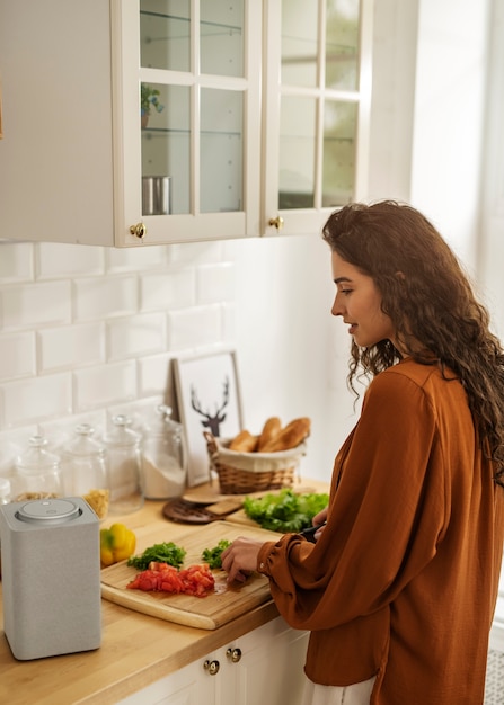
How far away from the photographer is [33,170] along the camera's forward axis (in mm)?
2039

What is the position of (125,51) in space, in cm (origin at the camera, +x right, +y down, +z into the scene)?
(-25, -59, 186)

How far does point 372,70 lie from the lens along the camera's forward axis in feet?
9.68

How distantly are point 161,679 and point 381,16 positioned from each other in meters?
2.07

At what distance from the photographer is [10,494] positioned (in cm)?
227

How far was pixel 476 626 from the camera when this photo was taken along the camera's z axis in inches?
72.2

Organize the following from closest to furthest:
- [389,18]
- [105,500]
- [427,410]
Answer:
[427,410] < [105,500] < [389,18]

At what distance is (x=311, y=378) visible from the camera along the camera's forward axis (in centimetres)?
332

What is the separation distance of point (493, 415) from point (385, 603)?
1.31ft

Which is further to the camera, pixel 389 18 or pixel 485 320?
pixel 389 18

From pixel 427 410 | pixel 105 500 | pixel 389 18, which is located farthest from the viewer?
pixel 389 18

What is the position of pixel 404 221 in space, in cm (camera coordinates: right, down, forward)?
(29, -25, 183)

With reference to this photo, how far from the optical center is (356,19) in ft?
8.33

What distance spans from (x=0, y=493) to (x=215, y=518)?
60 cm

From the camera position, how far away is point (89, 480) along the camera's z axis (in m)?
2.45

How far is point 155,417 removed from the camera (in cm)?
269

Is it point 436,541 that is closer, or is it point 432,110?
point 436,541

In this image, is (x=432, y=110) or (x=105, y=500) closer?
(x=105, y=500)

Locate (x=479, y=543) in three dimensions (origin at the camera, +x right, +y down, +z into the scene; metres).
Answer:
(0.43, 0.36, 1.83)

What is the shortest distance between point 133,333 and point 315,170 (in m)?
0.67

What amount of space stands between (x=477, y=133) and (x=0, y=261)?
1.68 metres

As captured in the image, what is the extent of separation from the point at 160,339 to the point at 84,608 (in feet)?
3.57

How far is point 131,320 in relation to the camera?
264 centimetres
